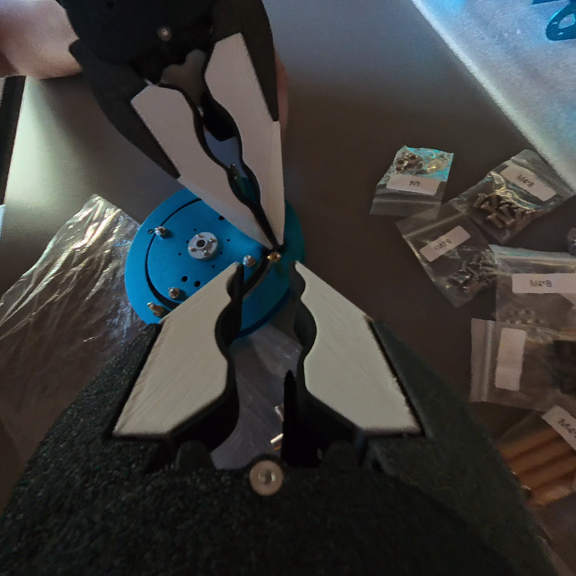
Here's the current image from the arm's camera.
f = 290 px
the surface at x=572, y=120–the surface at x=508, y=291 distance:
5.1 in.
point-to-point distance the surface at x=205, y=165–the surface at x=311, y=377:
4.9 in.
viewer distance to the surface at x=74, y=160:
11.2 in.
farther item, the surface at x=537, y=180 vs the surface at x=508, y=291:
The surface at x=537, y=180.
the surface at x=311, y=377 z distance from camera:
3.0 in.
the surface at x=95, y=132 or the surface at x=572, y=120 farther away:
The surface at x=95, y=132.
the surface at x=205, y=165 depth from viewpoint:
5.9 in.
